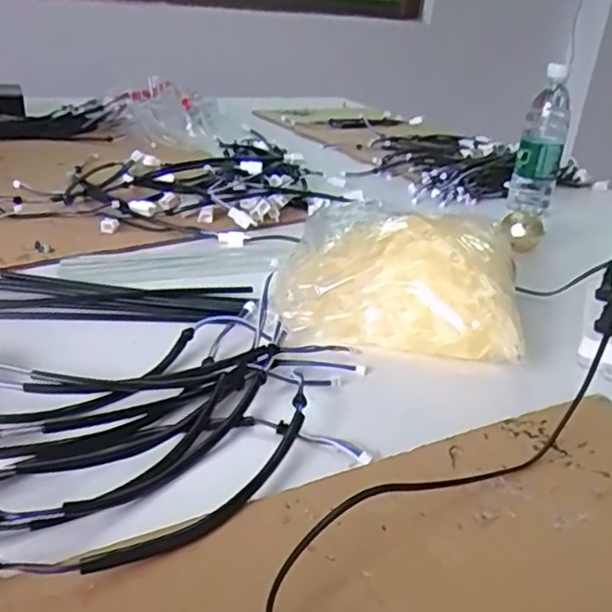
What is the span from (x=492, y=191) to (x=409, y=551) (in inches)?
33.72

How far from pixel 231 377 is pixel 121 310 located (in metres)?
0.17

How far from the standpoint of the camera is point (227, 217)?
0.88 meters

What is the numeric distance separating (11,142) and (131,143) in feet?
0.77

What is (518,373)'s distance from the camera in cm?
58.8

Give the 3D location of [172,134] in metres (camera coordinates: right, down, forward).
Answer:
(-0.255, -0.329, 1.243)

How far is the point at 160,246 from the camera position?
789 mm

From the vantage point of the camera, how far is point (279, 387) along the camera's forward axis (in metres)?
0.55

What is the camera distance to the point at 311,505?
0.41 m

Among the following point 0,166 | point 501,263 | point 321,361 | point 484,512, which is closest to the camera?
point 484,512

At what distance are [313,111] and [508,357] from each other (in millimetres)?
1329

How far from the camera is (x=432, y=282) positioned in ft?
2.00

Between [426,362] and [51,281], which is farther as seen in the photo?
[51,281]

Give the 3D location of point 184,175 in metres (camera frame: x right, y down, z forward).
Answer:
(-0.181, -0.195, 0.968)

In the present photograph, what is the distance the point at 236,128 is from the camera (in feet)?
4.78

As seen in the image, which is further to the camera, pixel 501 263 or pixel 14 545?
pixel 501 263

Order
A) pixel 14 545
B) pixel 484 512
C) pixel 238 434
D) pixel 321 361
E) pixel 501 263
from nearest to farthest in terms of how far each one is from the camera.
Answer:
pixel 14 545
pixel 484 512
pixel 238 434
pixel 321 361
pixel 501 263

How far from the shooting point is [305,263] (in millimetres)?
670

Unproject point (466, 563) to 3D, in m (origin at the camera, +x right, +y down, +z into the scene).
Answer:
(0.094, 0.151, 0.381)

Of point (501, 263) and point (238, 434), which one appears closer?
point (238, 434)

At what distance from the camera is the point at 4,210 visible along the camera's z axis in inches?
32.44

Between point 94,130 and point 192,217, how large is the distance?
54.6 cm

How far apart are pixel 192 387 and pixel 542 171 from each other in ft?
2.45
